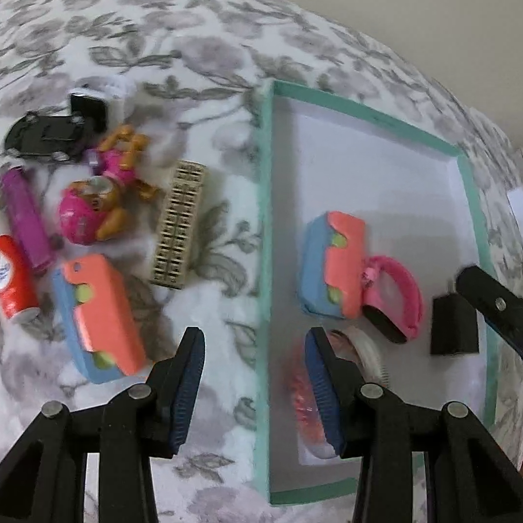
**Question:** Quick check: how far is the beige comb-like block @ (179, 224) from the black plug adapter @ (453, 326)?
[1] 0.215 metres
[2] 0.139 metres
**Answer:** [1]

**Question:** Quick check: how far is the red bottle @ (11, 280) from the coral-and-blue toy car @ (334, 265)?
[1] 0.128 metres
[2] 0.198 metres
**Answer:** [2]

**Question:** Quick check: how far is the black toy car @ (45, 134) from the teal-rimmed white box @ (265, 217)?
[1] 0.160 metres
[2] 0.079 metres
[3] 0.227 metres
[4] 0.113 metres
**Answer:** [1]

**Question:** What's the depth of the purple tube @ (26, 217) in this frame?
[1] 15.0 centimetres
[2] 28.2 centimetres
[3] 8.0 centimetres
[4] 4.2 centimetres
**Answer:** [1]

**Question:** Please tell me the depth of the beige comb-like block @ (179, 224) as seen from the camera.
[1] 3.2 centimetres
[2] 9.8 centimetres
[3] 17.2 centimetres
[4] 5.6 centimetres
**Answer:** [3]

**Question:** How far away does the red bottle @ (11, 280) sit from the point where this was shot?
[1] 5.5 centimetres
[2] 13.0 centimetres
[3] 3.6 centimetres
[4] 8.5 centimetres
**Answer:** [2]

